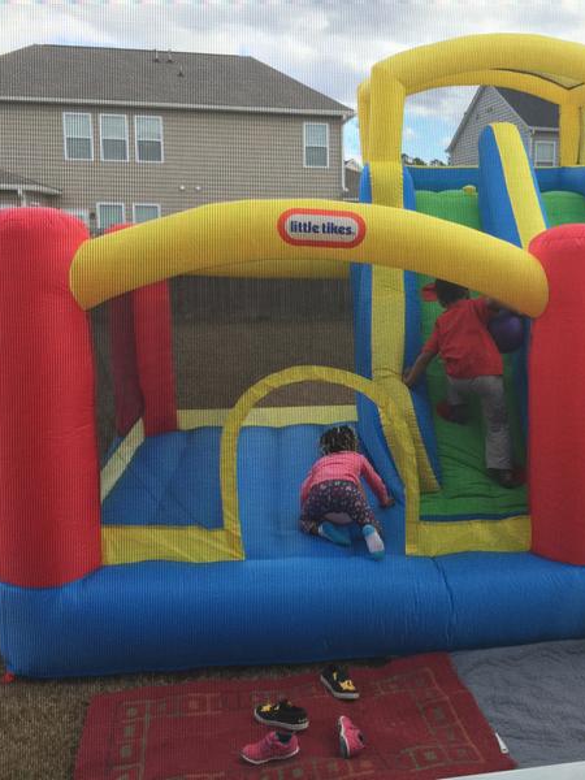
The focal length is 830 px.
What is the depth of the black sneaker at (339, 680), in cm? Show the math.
Edges: (322, 668), (358, 698)
True span parallel to the image plane ≈ 15.9 cm
Apparent span = √((358 - 322)² + (698 - 668)²) = 47 px
Depth = focal length × true span / apparent span = 830 × 15.9 / 47 = 280.8 cm
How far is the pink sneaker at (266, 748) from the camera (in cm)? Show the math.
Edges: (239, 753), (299, 741)
True span parallel to the image plane ≈ 17.9 cm
Apparent span = √((299 - 239)² + (753 - 741)²) = 61 px
Depth = focal length × true span / apparent span = 830 × 17.9 / 61 = 243.6 cm
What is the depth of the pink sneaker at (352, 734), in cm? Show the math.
Edges: (344, 715), (350, 757)
True span parallel to the image plane ≈ 12.8 cm
Apparent span = √((350 - 344)² + (757 - 715)²) = 42 px
Depth = focal length × true span / apparent span = 830 × 12.8 / 42 = 253.0 cm
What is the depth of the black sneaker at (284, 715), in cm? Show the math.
Edges: (254, 708), (309, 720)
True span parallel to the image plane ≈ 17.3 cm
Apparent span = √((309 - 254)² + (720 - 708)²) = 56 px
Depth = focal length × true span / apparent span = 830 × 17.3 / 56 = 256.4 cm
